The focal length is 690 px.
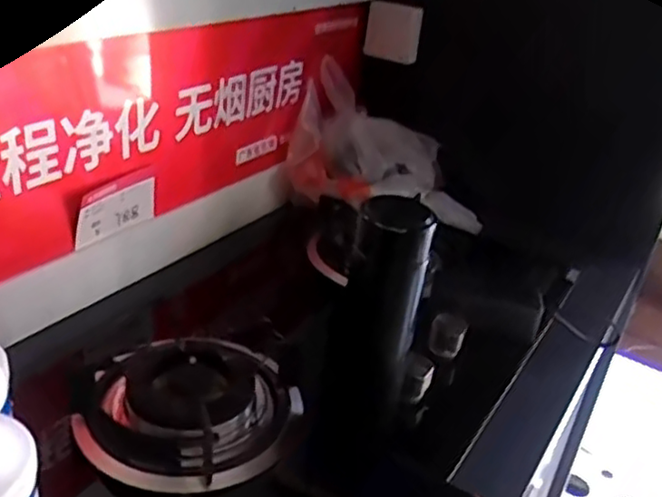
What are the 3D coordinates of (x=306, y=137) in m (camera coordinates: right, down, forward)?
(-0.037, -0.172, 1.074)

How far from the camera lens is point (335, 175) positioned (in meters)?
1.07

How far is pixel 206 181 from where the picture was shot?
3.065 ft

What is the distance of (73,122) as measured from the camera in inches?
27.84

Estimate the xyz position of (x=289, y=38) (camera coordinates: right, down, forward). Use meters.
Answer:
(-0.058, -0.295, 0.976)

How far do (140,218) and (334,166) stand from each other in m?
0.35

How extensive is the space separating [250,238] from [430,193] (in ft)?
0.99

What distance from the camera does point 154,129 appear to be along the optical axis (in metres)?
0.81

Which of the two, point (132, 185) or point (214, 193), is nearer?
point (132, 185)

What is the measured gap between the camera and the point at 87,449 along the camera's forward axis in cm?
60.1

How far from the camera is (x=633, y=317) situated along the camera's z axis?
116.0 centimetres

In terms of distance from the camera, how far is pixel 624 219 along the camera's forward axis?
35.62 inches

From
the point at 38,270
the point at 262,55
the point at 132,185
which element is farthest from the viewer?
the point at 262,55

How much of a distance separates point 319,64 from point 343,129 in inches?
4.23

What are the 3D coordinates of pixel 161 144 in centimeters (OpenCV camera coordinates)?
(-20.2, -12.4, 83.0)

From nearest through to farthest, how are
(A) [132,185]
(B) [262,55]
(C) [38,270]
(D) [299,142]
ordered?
(C) [38,270], (A) [132,185], (B) [262,55], (D) [299,142]

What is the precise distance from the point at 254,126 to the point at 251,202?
11.1 cm

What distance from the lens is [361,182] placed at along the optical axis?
1069mm

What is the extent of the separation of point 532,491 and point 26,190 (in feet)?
4.31

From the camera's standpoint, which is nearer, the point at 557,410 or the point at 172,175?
the point at 557,410

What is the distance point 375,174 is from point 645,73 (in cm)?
55.6

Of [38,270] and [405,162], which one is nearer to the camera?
[38,270]

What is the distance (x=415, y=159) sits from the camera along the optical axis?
112.3 cm
